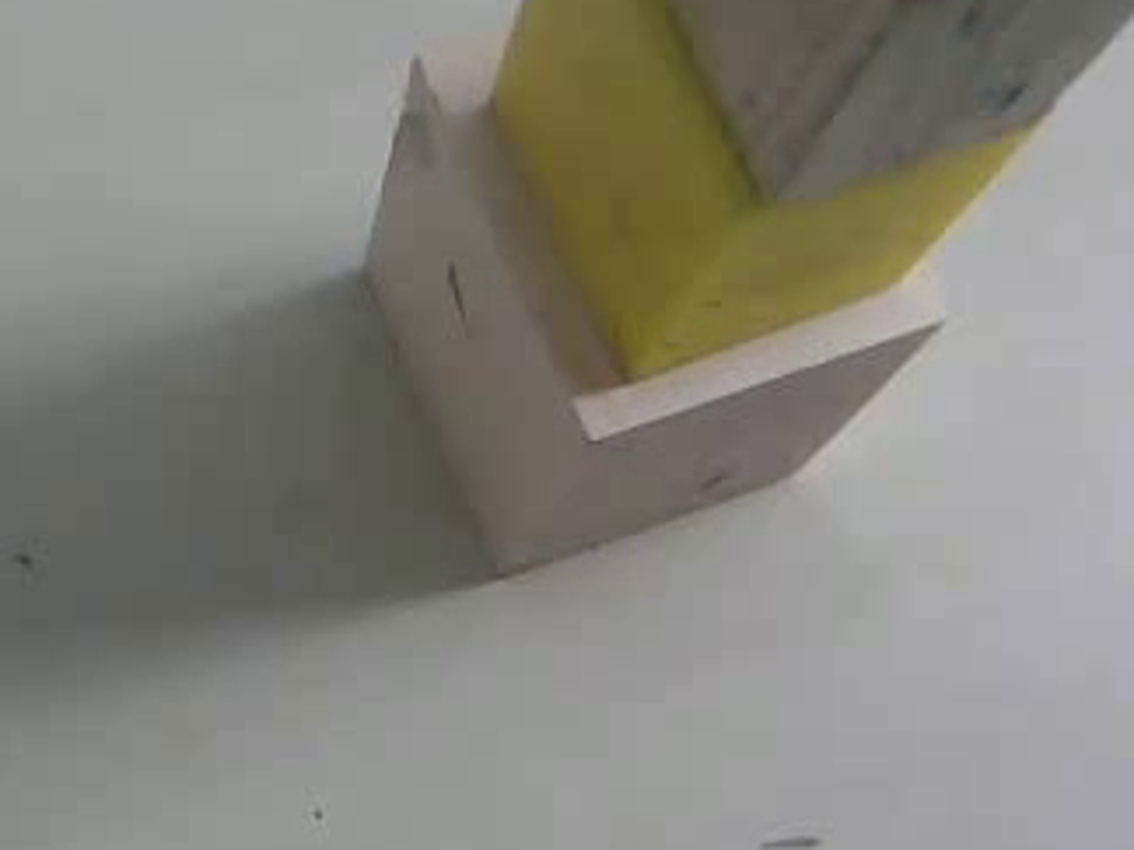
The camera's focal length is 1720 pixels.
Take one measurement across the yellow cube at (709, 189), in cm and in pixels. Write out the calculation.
Actual size ≈ 8.1 cm
Edge pixels: (499, 76), (891, 286)
Size in pixels = sqrt((891 - 499)^2 + (286 - 76)^2) = 445 px
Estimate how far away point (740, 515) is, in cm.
40.2
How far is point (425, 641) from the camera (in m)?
0.375
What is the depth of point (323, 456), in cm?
38.2
